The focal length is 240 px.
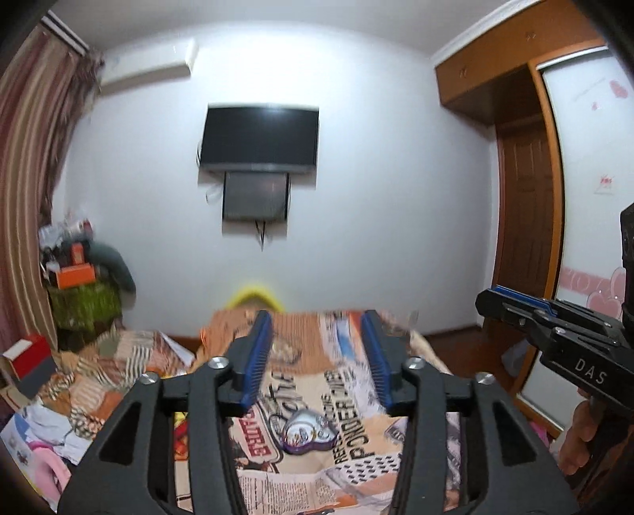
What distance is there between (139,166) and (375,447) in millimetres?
1872

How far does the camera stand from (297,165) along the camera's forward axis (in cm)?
141.2

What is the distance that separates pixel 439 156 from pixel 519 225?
3.082ft

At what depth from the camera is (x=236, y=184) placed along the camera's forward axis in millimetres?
1354

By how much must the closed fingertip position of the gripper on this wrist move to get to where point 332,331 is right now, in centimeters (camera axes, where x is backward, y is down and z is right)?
(-78.9, 26.2, 6.0)

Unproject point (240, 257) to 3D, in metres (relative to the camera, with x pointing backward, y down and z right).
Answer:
(-1.497, 0.014, -0.489)

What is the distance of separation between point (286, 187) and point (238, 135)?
45.9 centimetres

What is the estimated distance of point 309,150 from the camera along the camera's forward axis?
1.412m

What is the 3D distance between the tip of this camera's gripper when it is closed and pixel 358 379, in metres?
0.533

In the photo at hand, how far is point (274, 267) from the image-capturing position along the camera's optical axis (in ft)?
5.089

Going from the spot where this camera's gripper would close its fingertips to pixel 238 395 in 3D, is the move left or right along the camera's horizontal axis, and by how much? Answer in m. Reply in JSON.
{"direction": "left", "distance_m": 0.028}

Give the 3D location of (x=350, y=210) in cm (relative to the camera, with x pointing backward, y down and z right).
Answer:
(-159.4, -29.6, 21.8)

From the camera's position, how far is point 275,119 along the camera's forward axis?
1.341 meters

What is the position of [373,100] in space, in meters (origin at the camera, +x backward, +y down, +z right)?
(-1.509, -1.149, 0.419)

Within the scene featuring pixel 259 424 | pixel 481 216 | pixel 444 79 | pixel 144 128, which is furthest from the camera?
pixel 481 216

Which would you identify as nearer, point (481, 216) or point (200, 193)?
point (200, 193)

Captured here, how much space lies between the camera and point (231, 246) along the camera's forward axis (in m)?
1.474

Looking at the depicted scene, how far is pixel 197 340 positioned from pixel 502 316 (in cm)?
104.8

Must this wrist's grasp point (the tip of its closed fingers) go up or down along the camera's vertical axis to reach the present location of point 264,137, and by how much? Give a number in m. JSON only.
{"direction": "up", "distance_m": 0.756}

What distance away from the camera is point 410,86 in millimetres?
1543

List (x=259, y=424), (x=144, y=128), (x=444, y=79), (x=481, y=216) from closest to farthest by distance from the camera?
(x=259, y=424)
(x=144, y=128)
(x=444, y=79)
(x=481, y=216)

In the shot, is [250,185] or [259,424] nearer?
[259,424]

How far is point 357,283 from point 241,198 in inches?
37.50

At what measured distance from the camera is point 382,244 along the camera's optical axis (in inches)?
66.01

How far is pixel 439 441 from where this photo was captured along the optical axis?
47mm

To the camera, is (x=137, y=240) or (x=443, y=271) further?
(x=443, y=271)

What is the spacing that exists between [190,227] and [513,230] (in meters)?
2.544
